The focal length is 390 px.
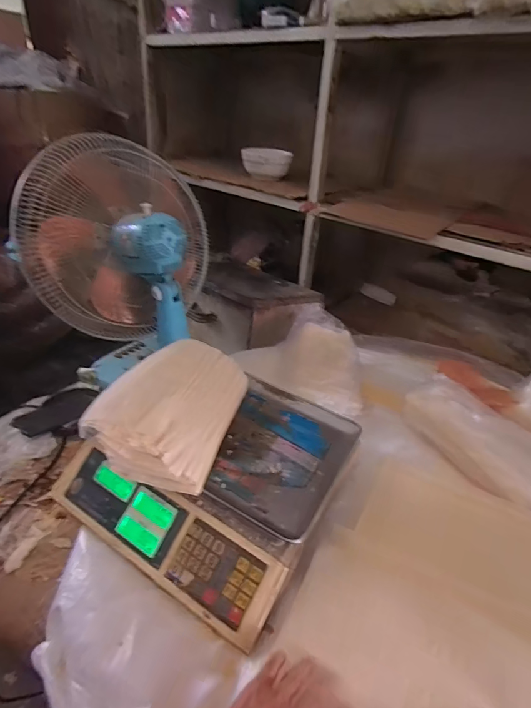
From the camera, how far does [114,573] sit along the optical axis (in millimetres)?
470

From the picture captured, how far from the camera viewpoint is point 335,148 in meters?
1.240

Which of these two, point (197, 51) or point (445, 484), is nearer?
point (445, 484)

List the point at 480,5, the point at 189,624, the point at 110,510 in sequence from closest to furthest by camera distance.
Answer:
1. the point at 189,624
2. the point at 110,510
3. the point at 480,5

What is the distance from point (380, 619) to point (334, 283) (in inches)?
47.78

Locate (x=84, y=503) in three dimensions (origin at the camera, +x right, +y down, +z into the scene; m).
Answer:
(-0.246, 0.204, 0.536)

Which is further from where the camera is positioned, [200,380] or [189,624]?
[200,380]

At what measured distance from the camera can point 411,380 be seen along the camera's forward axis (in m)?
0.770

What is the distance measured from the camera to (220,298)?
39.47 inches

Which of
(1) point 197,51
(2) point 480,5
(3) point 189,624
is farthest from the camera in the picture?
(1) point 197,51

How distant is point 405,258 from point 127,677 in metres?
1.271

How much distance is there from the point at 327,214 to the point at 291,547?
813mm

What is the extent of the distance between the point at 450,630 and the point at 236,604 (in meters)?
0.227

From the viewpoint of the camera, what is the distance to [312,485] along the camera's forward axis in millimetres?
513

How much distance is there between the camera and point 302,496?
496 millimetres

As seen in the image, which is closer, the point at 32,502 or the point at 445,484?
the point at 445,484

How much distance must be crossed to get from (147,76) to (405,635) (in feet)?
5.251

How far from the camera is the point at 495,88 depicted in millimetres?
1046

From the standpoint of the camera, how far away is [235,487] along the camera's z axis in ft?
1.618

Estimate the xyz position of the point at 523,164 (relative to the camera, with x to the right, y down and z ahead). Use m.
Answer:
(0.723, -0.531, 1.101)

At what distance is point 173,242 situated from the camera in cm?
74.4

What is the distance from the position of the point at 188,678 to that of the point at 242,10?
1.733 meters

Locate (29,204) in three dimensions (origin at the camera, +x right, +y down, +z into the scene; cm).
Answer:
(-45.0, -28.5, 74.8)
